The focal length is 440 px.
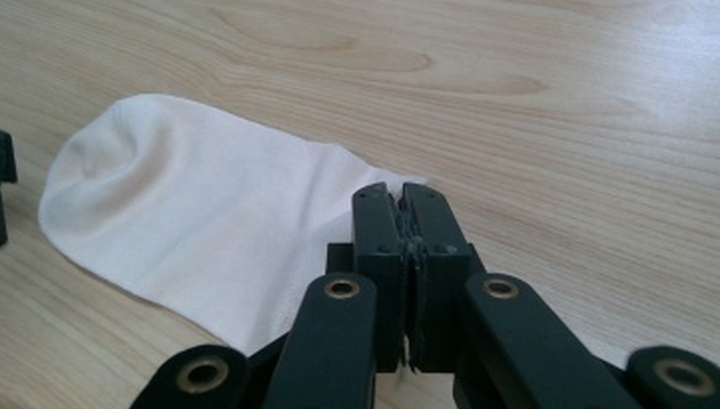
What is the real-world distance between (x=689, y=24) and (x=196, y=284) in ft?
0.75

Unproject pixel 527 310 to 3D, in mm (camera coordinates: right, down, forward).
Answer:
(24, 15, 63)

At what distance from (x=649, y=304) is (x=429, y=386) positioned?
0.07 metres

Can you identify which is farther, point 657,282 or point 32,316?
point 32,316

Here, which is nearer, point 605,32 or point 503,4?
point 605,32

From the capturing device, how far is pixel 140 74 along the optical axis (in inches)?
9.01

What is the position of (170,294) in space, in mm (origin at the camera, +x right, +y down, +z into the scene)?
(-69, 33, 159)

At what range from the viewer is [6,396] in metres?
0.15

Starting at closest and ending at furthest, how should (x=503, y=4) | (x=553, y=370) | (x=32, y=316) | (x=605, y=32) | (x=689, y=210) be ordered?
1. (x=553, y=370)
2. (x=689, y=210)
3. (x=32, y=316)
4. (x=605, y=32)
5. (x=503, y=4)

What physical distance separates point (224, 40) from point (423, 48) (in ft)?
0.35

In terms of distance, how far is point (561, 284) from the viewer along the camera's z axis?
137 mm

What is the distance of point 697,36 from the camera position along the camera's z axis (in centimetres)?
17.8

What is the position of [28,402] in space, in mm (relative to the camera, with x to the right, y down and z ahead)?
(-112, 67, 147)

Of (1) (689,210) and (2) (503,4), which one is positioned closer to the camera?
(1) (689,210)

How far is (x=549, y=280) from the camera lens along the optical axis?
0.14 metres

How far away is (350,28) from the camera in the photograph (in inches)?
8.59

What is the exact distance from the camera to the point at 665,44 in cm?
17.9

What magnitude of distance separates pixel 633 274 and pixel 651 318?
1.4cm

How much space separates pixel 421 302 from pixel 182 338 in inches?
4.28

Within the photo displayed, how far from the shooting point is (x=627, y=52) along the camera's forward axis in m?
0.18

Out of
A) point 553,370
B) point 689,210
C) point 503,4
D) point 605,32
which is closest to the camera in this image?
point 553,370

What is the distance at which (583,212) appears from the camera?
0.15 meters

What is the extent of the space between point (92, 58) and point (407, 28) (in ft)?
0.59
